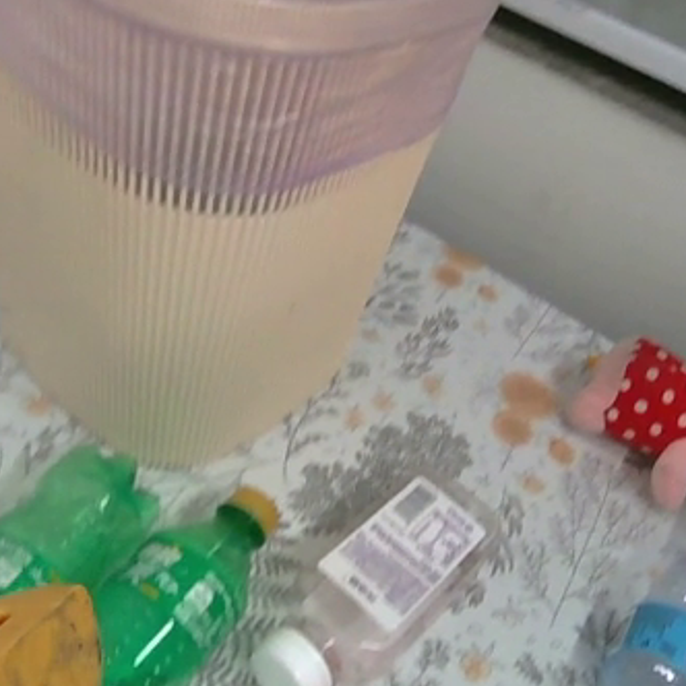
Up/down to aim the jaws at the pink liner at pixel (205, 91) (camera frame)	up
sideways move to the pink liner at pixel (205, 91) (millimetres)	left 73
